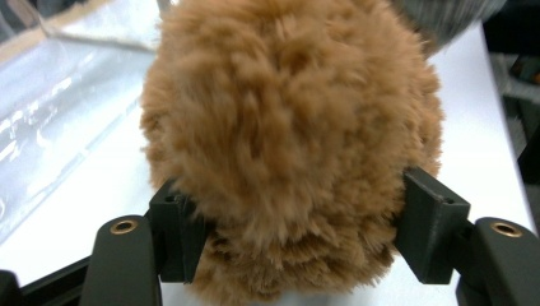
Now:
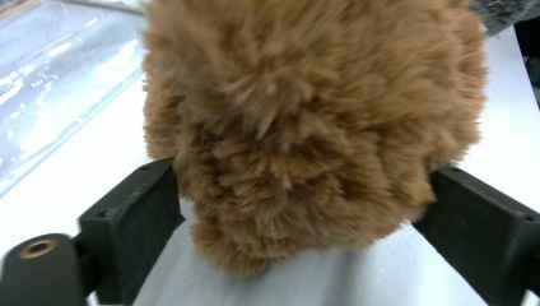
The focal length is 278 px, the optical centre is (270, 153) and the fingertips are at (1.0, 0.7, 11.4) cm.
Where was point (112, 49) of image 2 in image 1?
[109, 82]
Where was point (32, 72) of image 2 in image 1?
[33, 110]
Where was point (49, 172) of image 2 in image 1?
[48, 212]
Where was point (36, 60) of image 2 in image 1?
[36, 99]
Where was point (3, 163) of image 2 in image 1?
[5, 207]
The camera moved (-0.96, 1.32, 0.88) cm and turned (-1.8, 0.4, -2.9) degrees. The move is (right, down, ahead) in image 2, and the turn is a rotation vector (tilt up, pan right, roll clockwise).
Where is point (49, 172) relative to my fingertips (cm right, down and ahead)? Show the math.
In image 1: (48, 212)
Lens distortion: small
Corrected for the turn = (48, 212) rotated by (1.8, -0.4, 2.9) degrees = (44, 192)
Shift in y = 192 - 172 = 20 px
Pixels from centre = 192 - 153 = 39 px
Depth = (focal length × move down - pixels from centre × move ahead) / shift = (278 × 1.32 - 39 × 0.88) / 20 = (366.96 - 34.32) / 20 = 332.64 / 20 = 16.6 cm
Right of the camera ≈ -13.4 cm
Down from the camera ≈ 1.2 cm
From the fingertips = (right, down, depth) - fingertips = (-13.4, 1.2, 16.6) - (1.0, 0.7, 11.4) = (-14.4, 0.5, 5.2) cm
Between the fingers? no
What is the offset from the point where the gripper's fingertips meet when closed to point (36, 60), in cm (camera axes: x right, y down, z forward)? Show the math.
In image 1: (36, 99)
Lens distortion: small
Corrected for the turn = (36, 99) rotated by (1.8, -0.4, 2.9) degrees = (34, 78)
Shift in y = 78 - 60 = 18 px
Pixels from centre = 78 - 153 = -75 px
Depth = (focal length × move down - pixels from centre × move ahead) / shift = (278 × 1.32 - (-75) × 0.88) / 18 = (366.96 - (-66)) / 18 = 432.96 / 18 = 24.1 cm
Right of the camera ≈ -20.6 cm
Down from the camera ≈ -8.1 cm
From the fingertips = (right, down, depth) - fingertips = (-20.6, -8.1, 24.1) - (1.0, 0.7, 11.4) = (-21.6, -8.8, 12.7) cm
Between the fingers? no
